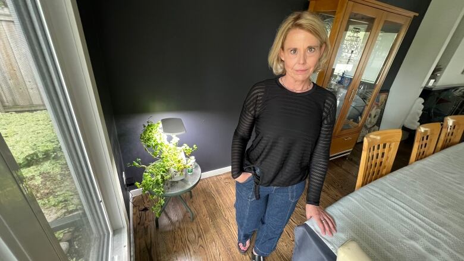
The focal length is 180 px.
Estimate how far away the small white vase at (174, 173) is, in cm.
134.9
